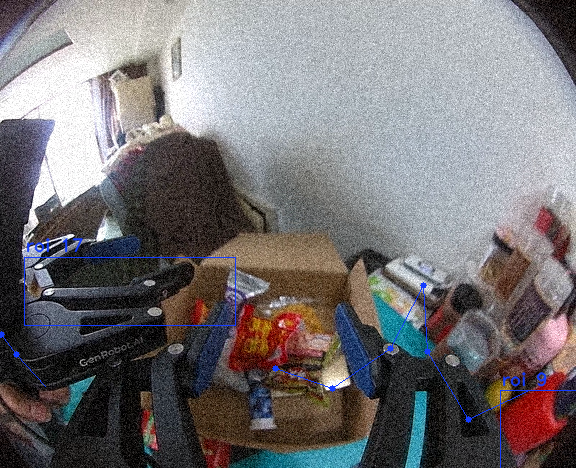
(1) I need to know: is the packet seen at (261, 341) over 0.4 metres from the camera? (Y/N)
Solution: N
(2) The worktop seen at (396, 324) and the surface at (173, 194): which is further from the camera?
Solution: surface at (173, 194)
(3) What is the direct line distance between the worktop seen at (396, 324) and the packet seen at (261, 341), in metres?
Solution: 0.239
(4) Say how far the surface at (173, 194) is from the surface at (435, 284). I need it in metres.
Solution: 0.755
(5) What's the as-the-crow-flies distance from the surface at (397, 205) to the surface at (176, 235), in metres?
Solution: 0.664
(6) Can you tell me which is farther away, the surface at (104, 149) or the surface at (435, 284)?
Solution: surface at (104, 149)
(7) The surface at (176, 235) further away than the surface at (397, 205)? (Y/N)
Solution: Y
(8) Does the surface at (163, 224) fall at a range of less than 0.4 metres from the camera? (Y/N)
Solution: N
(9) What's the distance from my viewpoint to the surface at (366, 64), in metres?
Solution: 0.326
